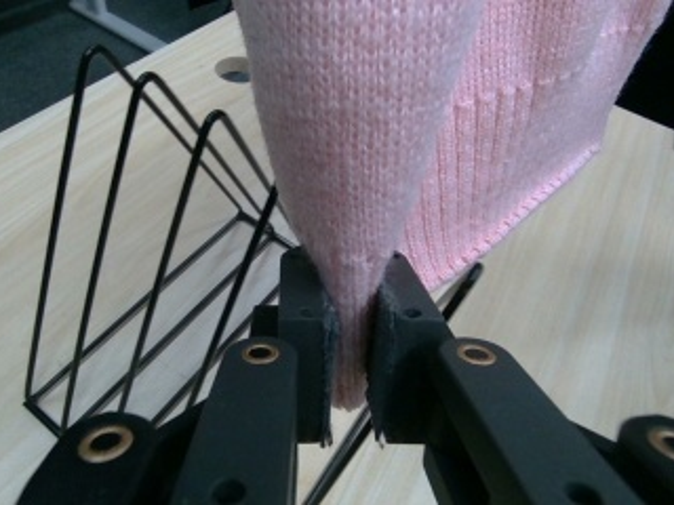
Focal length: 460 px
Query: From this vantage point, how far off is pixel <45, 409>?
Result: About 9.7 inches from the camera.
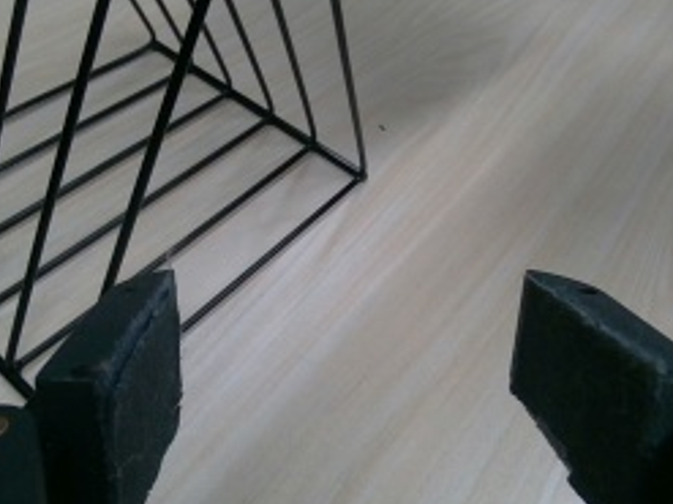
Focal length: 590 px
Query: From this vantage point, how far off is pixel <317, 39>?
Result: About 15.7 inches from the camera.
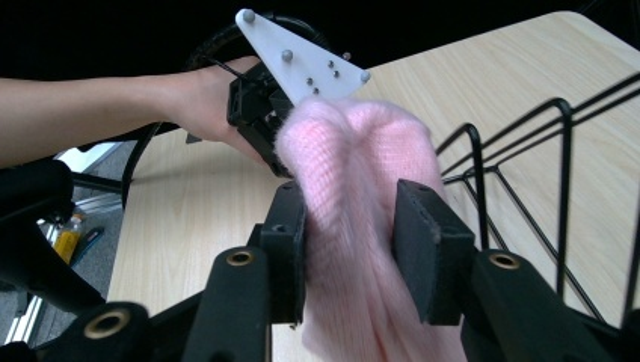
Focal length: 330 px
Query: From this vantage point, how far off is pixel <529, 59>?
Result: About 15.0 inches from the camera.
